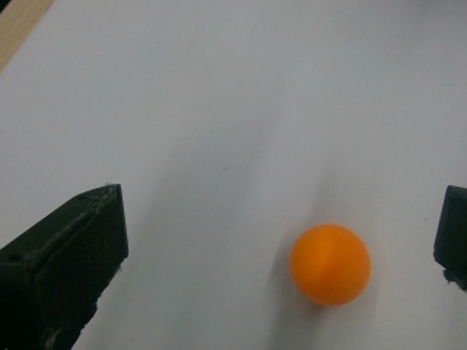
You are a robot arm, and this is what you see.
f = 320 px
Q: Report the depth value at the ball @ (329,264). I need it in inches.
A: That's 5.8 inches.
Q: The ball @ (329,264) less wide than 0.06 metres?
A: Yes
